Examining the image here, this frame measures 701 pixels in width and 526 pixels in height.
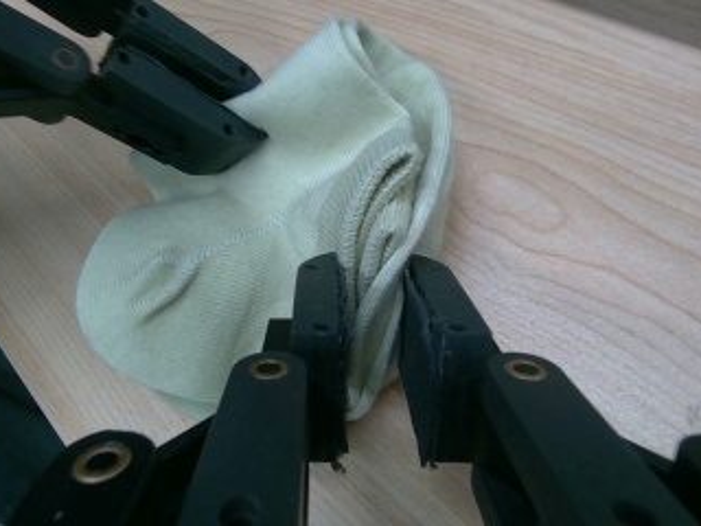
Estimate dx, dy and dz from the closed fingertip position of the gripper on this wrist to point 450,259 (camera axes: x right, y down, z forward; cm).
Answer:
(2.2, -0.7, 1.1)

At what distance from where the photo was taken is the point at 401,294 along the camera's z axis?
0.09 meters

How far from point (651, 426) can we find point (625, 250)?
0.127ft

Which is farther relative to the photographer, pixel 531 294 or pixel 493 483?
pixel 531 294

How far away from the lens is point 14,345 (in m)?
0.15

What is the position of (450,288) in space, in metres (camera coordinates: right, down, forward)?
(0.017, 0.004, 0.083)

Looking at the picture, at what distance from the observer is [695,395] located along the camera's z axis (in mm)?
101

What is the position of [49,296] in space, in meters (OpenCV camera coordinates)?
(-0.101, 0.011, 0.154)

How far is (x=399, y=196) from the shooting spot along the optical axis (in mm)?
90

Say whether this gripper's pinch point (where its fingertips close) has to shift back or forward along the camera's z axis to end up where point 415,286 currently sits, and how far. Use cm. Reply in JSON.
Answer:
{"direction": "back", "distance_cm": 2.6}

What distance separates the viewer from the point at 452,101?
0.14 m

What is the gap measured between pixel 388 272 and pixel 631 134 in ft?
0.26

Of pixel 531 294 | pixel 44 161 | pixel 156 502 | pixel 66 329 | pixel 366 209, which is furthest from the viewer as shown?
pixel 44 161

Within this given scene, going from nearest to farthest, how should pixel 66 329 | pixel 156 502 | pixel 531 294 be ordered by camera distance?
pixel 156 502, pixel 531 294, pixel 66 329

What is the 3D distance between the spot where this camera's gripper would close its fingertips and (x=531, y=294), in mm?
39

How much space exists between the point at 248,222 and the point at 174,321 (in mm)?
30

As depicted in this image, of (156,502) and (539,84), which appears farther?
(539,84)

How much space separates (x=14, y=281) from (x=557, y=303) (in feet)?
0.57

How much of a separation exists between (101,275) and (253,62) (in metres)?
0.10

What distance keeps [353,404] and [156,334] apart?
0.148ft

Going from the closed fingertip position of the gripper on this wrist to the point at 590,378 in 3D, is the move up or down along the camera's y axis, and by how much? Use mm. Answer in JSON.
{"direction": "down", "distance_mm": 19}

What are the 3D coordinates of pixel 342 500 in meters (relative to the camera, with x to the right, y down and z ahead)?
(-0.002, 0.055, 0.111)

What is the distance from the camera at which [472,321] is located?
0.242 feet

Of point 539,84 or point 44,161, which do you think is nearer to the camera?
point 539,84

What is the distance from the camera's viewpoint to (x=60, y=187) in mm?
170

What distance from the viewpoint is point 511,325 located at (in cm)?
11.4

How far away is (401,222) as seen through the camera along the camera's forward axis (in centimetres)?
9.0
